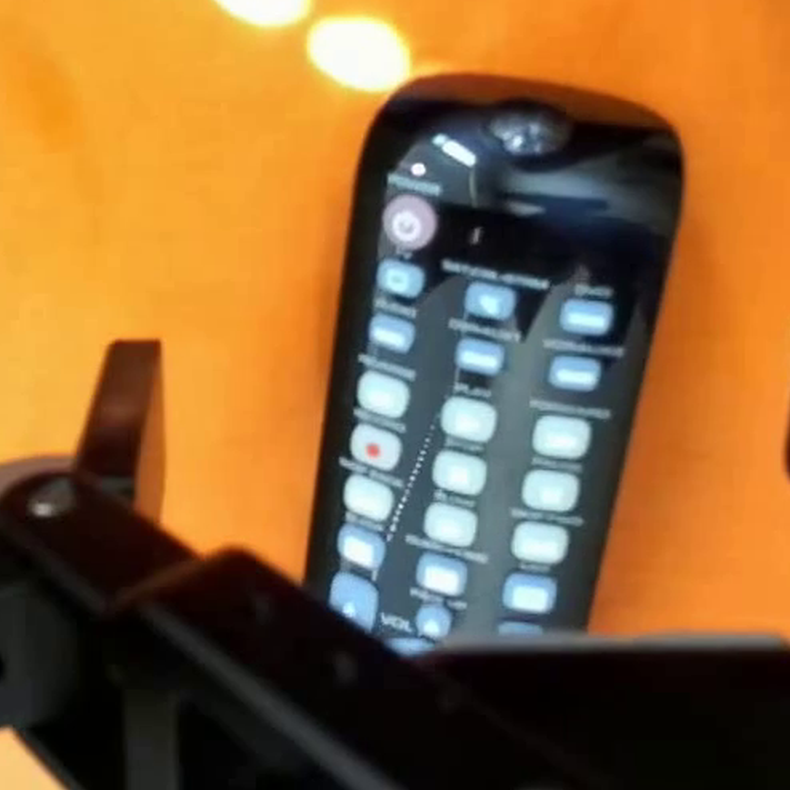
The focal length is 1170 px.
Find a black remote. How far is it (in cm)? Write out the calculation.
Location: (515, 213)
Edge pixels: (337, 347), (635, 396)
Apparent size = sqrt((635 - 337)**2 + (396 - 347)**2) = 302 px
True size ~ 4.5 cm
Distance from the camera = focal length * true size / apparent size = 1170 * 4.5 / 302 = 17.4 cm
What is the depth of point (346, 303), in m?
0.18
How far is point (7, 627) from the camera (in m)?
0.11
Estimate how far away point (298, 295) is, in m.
0.20
